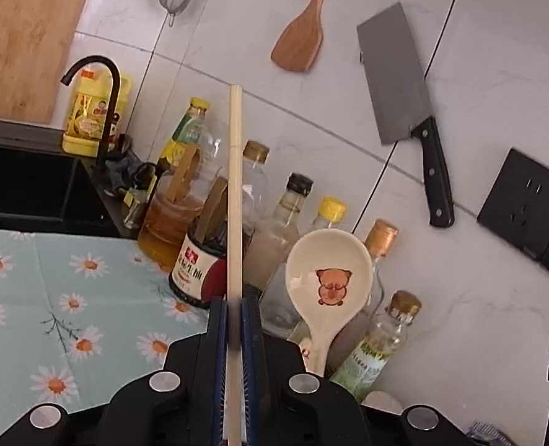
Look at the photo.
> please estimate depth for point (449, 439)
61 millimeters
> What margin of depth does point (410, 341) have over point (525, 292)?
90 millimeters
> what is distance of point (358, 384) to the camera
400 millimeters
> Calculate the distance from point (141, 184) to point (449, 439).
771 millimeters
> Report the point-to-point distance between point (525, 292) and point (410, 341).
149 millimeters
